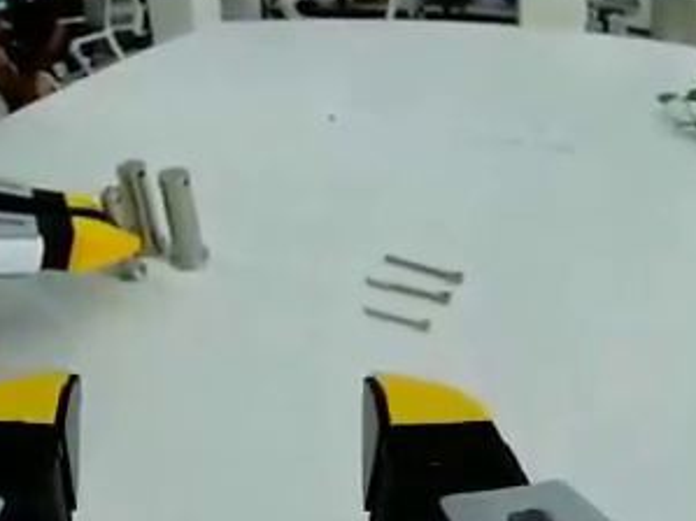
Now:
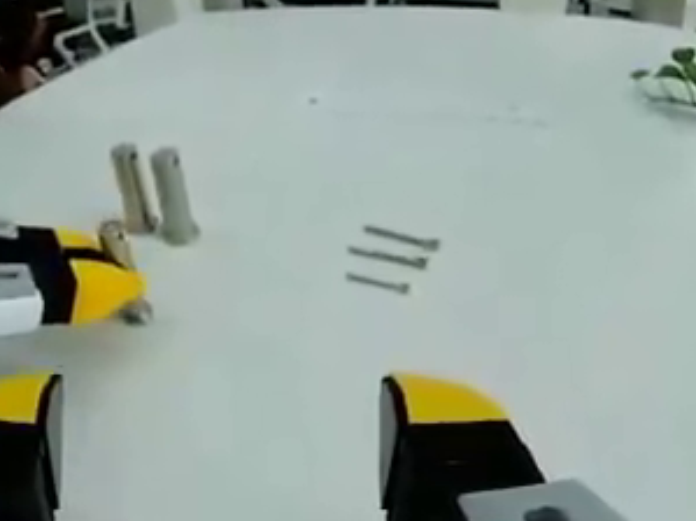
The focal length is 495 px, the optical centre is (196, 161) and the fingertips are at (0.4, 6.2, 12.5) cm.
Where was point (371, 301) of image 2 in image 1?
[389, 337]
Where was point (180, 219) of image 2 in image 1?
[189, 243]
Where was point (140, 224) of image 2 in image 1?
[147, 244]
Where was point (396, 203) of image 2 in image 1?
[416, 229]
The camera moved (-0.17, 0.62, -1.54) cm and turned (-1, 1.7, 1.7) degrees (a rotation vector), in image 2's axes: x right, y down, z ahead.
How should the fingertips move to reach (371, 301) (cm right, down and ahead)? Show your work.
Same point in image 1: (389, 337)
Lens distortion: too large to triangulate
Estimated depth ≈ 25.5 cm
Right of the camera ≈ 9.7 cm
Down from the camera ≈ 7.8 cm
Offset = (right, down, depth) - fingertips = (9.7, 7.8, 25.5) - (0.4, 6.2, 12.5) = (9.3, 1.6, 13.0) cm
Would the fingertips close on that exact spot? no
